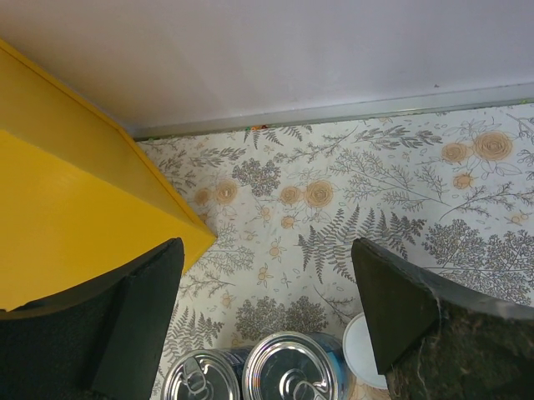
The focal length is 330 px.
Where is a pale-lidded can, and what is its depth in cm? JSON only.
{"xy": [292, 366], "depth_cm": 28.2}
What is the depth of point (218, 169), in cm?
52.7
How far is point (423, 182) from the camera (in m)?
0.40
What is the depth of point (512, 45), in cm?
35.9
